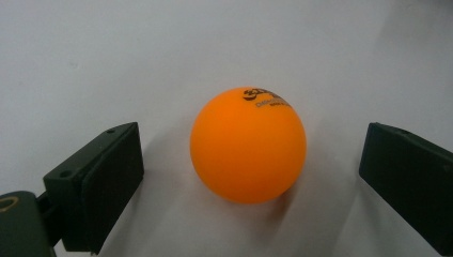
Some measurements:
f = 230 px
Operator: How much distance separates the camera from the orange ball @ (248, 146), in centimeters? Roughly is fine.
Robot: 7 centimeters
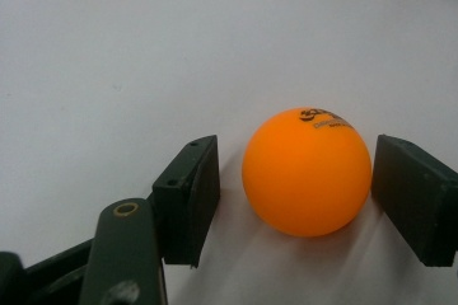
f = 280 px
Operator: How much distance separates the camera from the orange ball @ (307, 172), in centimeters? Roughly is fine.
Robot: 7 centimeters
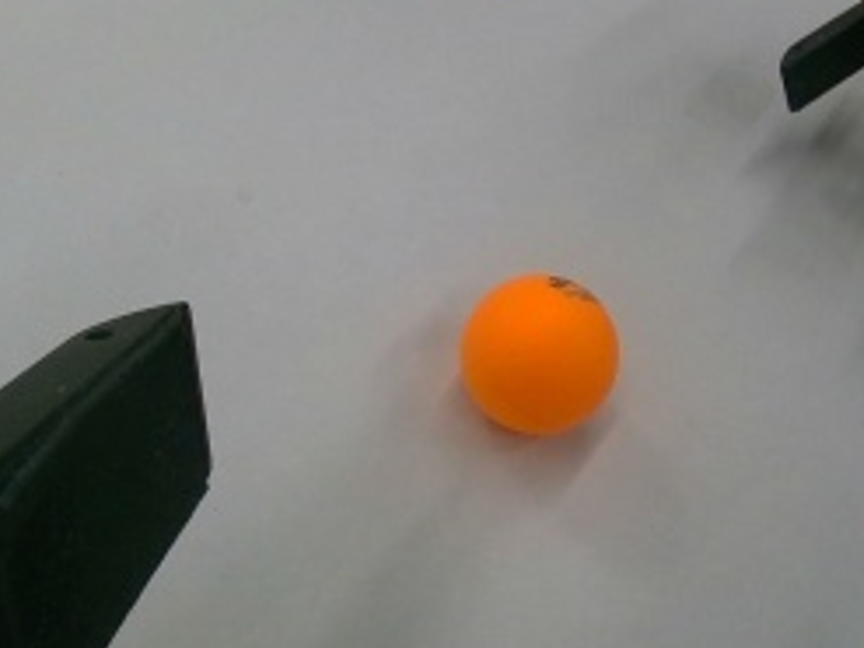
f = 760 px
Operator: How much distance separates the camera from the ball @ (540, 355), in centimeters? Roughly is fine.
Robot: 18 centimeters
